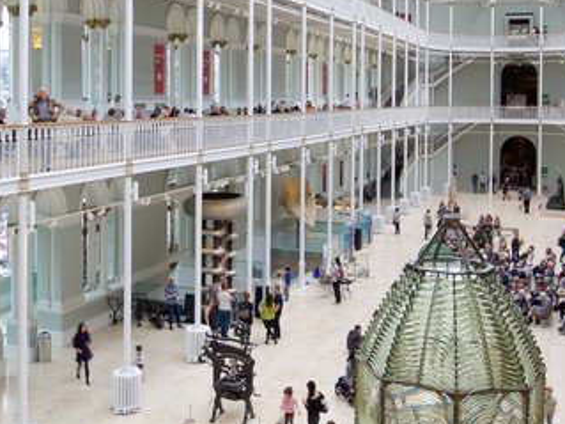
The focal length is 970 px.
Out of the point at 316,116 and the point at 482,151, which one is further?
the point at 482,151

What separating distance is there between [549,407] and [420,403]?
10724mm

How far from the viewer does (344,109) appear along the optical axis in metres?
32.6

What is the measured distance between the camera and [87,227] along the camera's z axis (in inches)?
914

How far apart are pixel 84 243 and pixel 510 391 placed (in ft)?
62.6

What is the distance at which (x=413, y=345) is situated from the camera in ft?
14.6

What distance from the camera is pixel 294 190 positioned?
31553 mm

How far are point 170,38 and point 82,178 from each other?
1297 centimetres

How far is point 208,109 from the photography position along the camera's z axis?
30.0 meters

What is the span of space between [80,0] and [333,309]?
9.55m

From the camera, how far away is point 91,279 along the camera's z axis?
23601 millimetres

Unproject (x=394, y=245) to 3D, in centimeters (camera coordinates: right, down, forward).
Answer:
(378, 115, 3363)

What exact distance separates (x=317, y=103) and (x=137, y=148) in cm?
1972

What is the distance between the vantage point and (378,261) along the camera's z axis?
30.6 meters

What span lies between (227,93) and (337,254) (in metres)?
7.24

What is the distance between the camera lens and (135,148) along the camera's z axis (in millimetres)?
16799

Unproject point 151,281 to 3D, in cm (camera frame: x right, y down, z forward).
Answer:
(-356, 186, 2599)

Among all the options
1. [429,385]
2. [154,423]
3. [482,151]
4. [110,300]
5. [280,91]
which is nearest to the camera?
[429,385]

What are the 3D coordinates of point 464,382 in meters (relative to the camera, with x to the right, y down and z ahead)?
(0.81, 0.76, 4.41)

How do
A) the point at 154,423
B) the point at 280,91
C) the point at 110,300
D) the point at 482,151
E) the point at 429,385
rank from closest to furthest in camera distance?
the point at 429,385
the point at 154,423
the point at 110,300
the point at 280,91
the point at 482,151

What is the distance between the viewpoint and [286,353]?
778 inches
